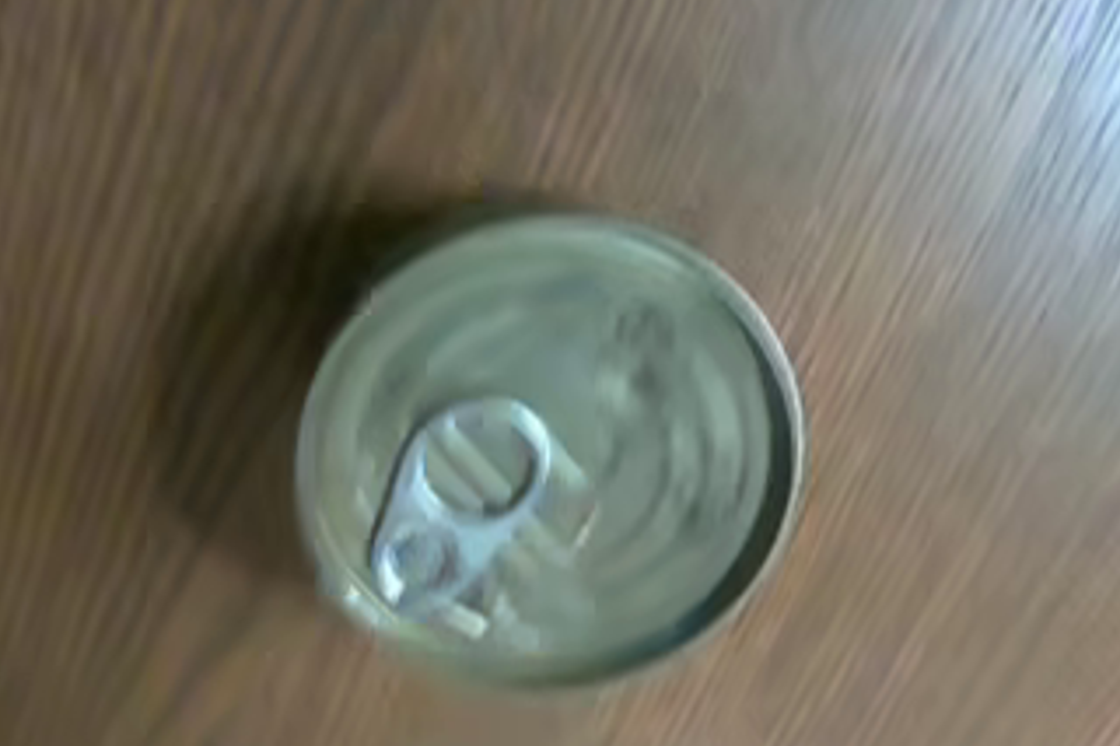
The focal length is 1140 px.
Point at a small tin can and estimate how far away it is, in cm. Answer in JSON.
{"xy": [551, 429], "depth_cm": 17.1}
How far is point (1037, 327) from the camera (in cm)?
20.6
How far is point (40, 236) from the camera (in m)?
0.179
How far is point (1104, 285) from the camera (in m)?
0.205
